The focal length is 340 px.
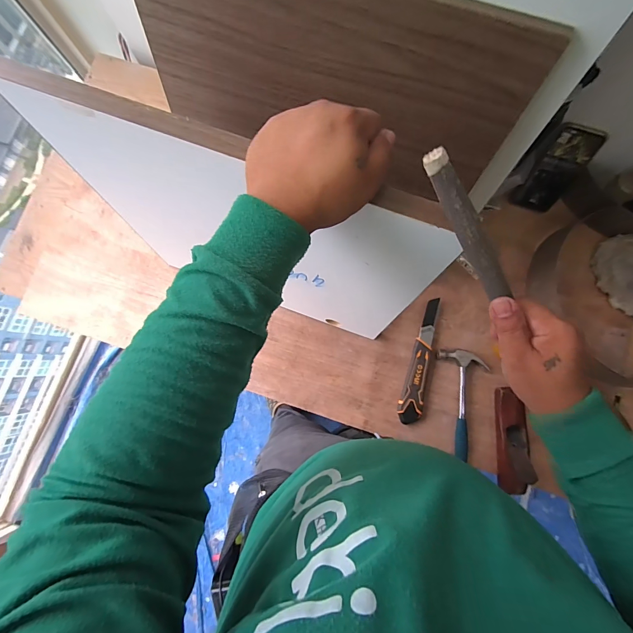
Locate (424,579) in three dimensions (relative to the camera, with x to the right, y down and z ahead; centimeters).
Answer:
(5.8, 14.1, 18.2)

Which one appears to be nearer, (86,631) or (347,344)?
(86,631)

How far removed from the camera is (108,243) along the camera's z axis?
0.72 metres

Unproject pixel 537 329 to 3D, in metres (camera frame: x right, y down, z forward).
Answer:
(0.199, 0.011, 0.305)

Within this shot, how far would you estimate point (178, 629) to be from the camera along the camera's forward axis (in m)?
0.19

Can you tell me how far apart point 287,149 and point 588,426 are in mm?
336

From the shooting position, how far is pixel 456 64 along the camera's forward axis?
35.4cm

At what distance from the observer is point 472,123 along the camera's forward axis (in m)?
0.40

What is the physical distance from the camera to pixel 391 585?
17.6 cm

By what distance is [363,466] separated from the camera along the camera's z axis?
0.31m

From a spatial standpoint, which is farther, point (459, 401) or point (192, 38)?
point (459, 401)

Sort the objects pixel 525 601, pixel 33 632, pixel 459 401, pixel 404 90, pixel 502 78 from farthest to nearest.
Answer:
pixel 459 401 → pixel 404 90 → pixel 502 78 → pixel 525 601 → pixel 33 632

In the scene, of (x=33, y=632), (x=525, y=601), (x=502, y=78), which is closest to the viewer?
(x=33, y=632)

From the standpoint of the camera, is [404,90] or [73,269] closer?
[404,90]

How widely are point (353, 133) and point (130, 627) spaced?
0.31 metres

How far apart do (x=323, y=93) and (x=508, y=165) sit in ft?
0.86

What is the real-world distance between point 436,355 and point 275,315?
338 mm

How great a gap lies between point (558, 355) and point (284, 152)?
0.917 feet

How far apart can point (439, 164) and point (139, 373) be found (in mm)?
242

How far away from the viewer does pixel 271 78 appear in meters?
0.43

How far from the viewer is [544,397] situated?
0.30 meters

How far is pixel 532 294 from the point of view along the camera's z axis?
0.68m

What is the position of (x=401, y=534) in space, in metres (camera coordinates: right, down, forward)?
(0.052, 0.134, 0.208)
